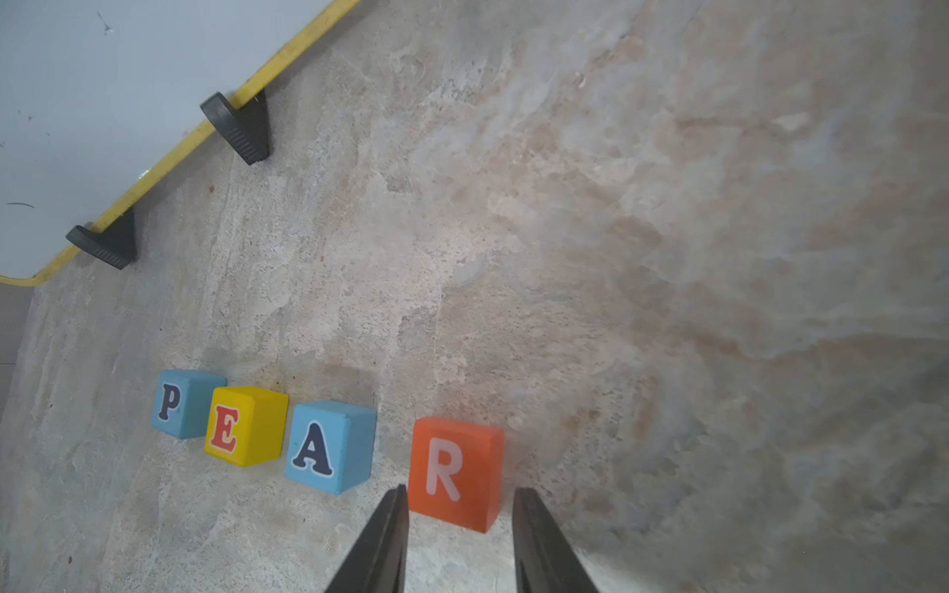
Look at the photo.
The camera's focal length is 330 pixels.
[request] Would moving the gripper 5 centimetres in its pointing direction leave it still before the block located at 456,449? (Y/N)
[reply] N
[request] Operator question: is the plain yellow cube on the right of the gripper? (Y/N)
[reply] N
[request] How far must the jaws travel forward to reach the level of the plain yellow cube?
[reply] 5.7 centimetres
